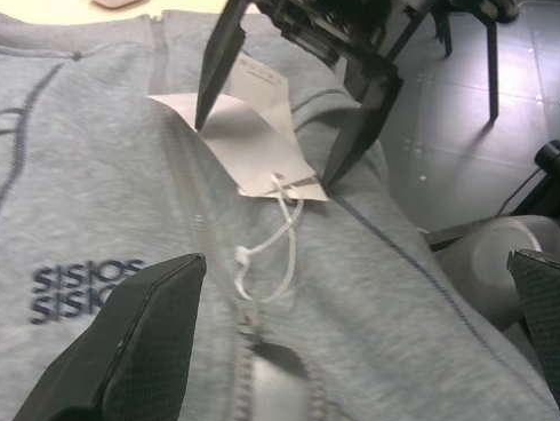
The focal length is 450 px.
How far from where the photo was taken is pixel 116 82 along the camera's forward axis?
30.3cm

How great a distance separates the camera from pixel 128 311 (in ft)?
0.234

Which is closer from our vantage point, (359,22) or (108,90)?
(359,22)

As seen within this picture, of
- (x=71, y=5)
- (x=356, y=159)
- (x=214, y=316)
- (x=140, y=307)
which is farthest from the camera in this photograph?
(x=71, y=5)

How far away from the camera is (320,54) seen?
0.225 m

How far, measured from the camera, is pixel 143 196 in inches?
9.18

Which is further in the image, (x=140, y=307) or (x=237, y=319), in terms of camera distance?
(x=237, y=319)

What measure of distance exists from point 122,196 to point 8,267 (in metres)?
0.060

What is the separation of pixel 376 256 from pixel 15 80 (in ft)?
0.803

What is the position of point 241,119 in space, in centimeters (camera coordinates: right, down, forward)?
(-2.2, -5.4, 27.4)

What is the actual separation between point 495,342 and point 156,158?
0.195 m

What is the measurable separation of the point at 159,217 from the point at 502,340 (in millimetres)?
171

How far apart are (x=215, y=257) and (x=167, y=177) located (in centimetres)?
5.9

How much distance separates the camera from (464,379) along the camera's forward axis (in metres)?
0.181

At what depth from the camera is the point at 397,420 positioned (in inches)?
6.67

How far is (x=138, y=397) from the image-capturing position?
66mm

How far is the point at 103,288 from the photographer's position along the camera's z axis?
191 millimetres

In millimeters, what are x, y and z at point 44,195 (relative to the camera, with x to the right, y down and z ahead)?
(-113, -7, 224)

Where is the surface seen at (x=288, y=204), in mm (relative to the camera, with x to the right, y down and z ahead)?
(5, -3, 235)

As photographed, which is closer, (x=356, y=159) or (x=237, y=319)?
(x=237, y=319)

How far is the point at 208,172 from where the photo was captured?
247 millimetres

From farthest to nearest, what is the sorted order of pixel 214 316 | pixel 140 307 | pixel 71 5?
pixel 71 5
pixel 214 316
pixel 140 307

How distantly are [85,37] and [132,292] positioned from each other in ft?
1.073
